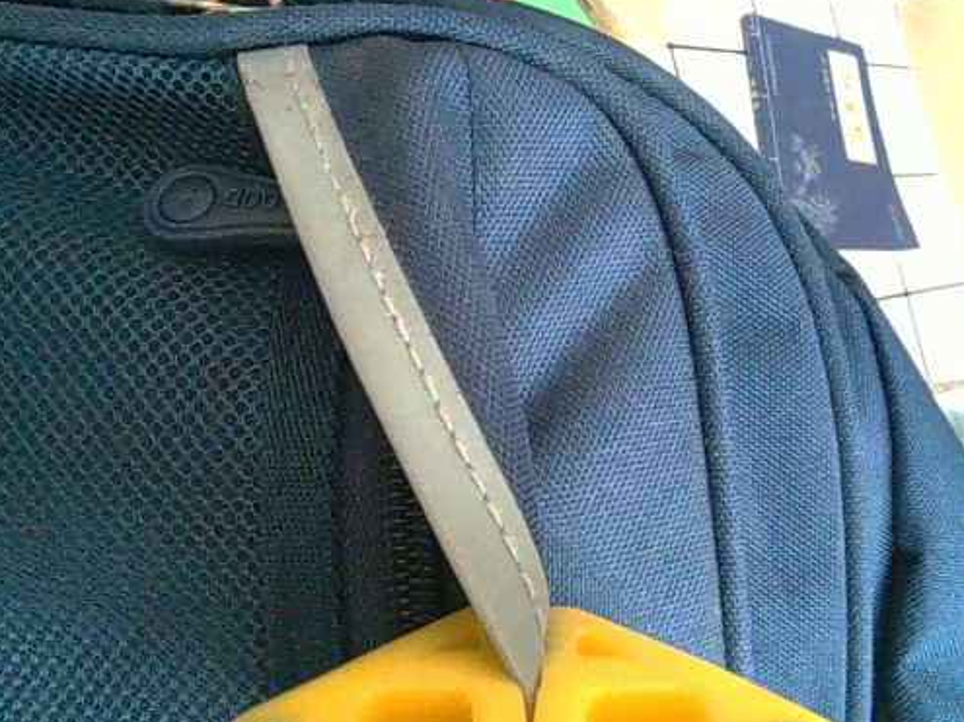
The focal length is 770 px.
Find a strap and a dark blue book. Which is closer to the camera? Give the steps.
Strap: pixel (443, 448), depth ≈ 8.2 cm
Dark blue book: pixel (818, 131), depth ≈ 58.6 cm
Comparison: 8.2 < 58.6
Closer to the camera: strap
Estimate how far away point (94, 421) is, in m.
0.11
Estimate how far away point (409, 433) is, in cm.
8.2
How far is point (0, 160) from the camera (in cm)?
11.2
